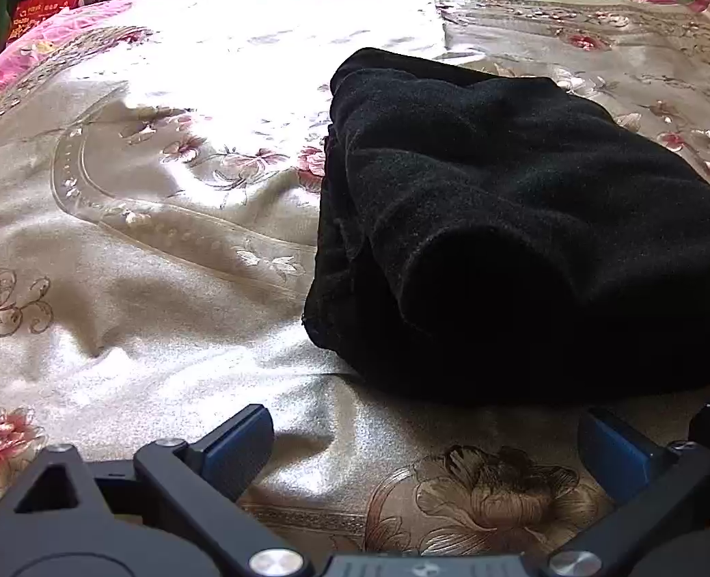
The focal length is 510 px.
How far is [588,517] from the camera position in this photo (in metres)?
0.143

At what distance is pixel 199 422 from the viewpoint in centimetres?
19.3

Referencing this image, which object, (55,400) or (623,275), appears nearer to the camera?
(623,275)

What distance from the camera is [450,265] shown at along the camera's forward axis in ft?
0.472

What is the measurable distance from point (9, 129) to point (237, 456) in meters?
0.517

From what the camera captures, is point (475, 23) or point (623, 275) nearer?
point (623, 275)

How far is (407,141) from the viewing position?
0.703 feet

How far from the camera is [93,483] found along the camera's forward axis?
8.1 centimetres

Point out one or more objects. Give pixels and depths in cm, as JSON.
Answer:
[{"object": "satin floral bedspread", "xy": [113, 230], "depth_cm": 29.7}]

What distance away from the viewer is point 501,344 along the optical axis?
162 millimetres

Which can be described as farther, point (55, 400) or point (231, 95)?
point (231, 95)

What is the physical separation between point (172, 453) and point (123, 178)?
30.1cm

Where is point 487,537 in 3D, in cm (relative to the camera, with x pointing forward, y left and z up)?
(14.2, -3.9, -7.8)

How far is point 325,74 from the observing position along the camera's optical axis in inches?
19.00

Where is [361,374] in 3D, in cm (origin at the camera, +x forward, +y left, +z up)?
(20.3, -0.2, -3.5)

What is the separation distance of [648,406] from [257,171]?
264mm

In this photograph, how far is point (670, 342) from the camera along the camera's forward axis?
0.529 ft

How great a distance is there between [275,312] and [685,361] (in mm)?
184
